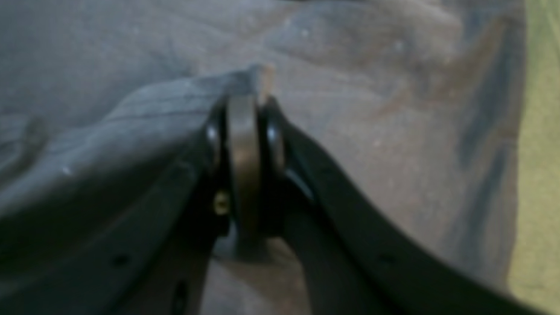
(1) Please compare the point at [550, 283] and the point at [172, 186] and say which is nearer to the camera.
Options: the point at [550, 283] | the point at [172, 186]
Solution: the point at [172, 186]
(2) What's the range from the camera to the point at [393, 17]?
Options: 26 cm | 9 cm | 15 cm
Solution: 15 cm
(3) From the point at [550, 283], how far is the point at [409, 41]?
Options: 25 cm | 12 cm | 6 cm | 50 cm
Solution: 12 cm
